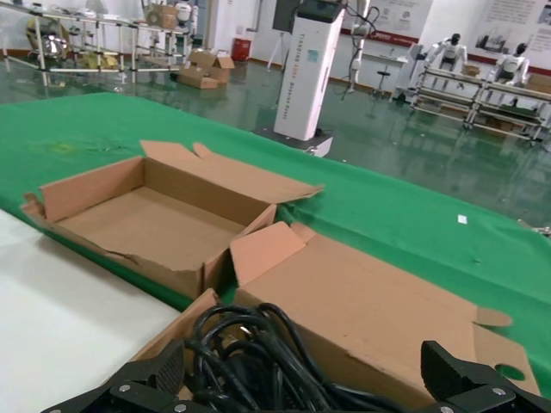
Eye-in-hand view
(1) How far apart, point to point, are the point at (431, 32) and the point at (95, 281)? Give it in cm.
Solution: approx 672.7 cm
(2) Could you estimate how far the point at (165, 137) is from the camera? Give it in cm.
Solution: Around 79.0 cm.
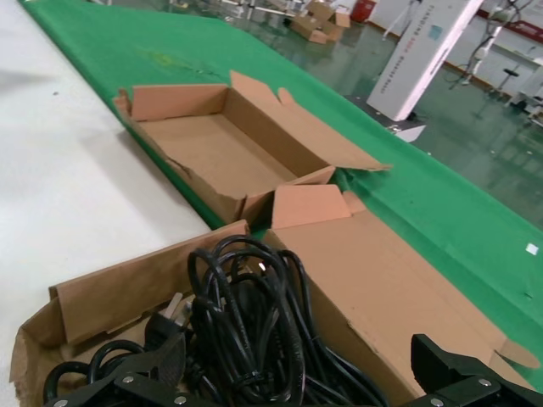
(3) How far apart, point to point, are the point at (400, 113) and the point at (163, 306)? Give it in cm.
Solution: approx 248.7 cm
(4) Could you estimate how far the point at (1, 173) is from the camera? Give it in cm.
Solution: Around 34.5 cm.
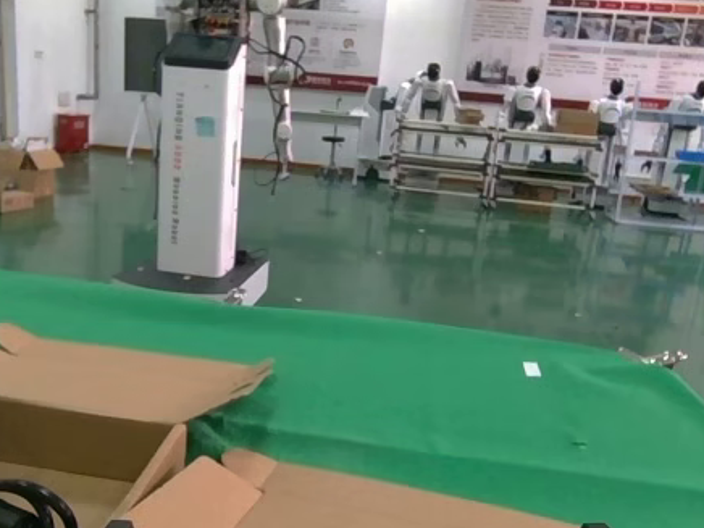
(5) How far apart, point to point, are the point at (677, 204) and the point at (509, 465)? Give it in cm.
Solution: approx 613.6 cm
(6) Could you estimate how far the point at (264, 138) is from the camera? Give it in cm.
Solution: Around 611.3 cm.
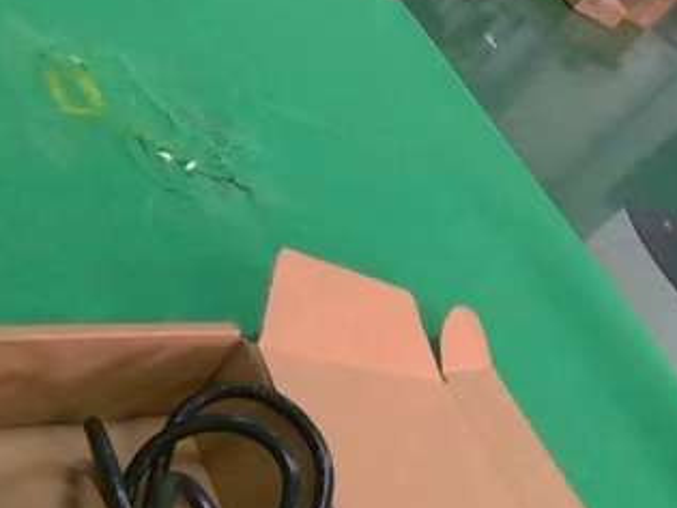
(7) How far apart, point to point, are the point at (523, 410) and the point at (452, 117)? Give it in cm.
Solution: approx 30.9 cm
(8) Could you estimate how far the point at (265, 149) is from the camera? Give it in cm.
Solution: Around 53.5 cm.
